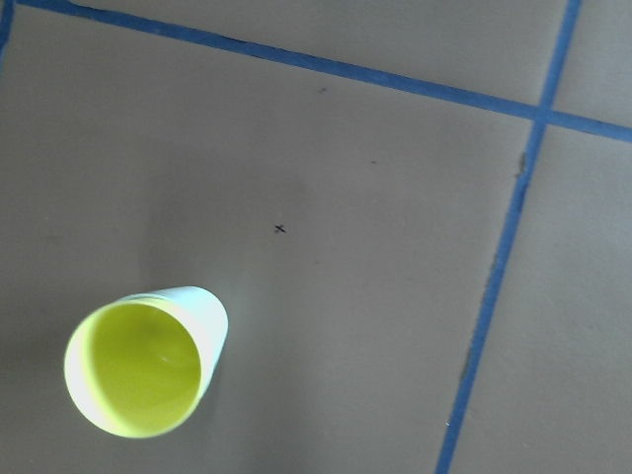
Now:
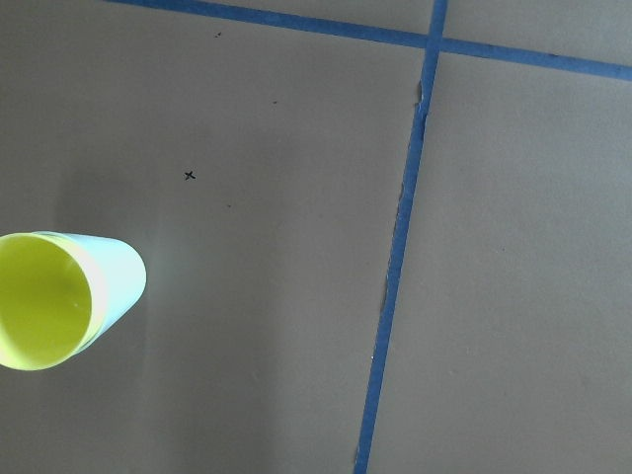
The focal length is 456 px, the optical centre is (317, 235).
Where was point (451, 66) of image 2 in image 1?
[558, 140]
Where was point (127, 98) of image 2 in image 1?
[224, 145]
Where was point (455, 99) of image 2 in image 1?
[558, 173]
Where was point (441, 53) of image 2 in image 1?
[549, 126]
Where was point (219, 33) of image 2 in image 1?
[323, 87]
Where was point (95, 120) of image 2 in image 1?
[189, 166]
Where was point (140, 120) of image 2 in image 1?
[235, 169]
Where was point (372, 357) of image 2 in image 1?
[448, 424]
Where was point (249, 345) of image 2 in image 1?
[325, 401]
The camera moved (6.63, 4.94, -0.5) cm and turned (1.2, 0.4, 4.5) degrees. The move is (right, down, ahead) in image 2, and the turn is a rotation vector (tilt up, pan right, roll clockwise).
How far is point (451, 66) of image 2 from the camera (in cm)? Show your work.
In image 1: (558, 140)
Lens distortion: small
Without the rotation = (558, 140) rotated by (-1.2, -0.4, -4.5) degrees = (545, 132)
Parallax in x = 545 - 451 = 94 px
Pixels from centre = 545 - 317 = 228 px
Depth = (focal length * move right - pixels from centre * move ahead) / parallax = (456 * 6.63 - 228 * (-0.5)) / 94 = (3023.28 - (-114)) / 94 = 3137.28 / 94 = 33.4 cm
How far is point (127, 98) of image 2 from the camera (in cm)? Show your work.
In image 1: (224, 145)
Lens distortion: small
Without the rotation = (224, 145) rotated by (-1.2, -0.4, -4.5) degrees = (215, 162)
Parallax in x = 215 - 127 = 88 px
Pixels from centre = 215 - 317 = -102 px
Depth = (focal length * move right - pixels from centre * move ahead) / parallax = (456 * 6.63 - (-102) * (-0.5)) / 88 = (3023.28 - 51) / 88 = 2972.28 / 88 = 33.8 cm
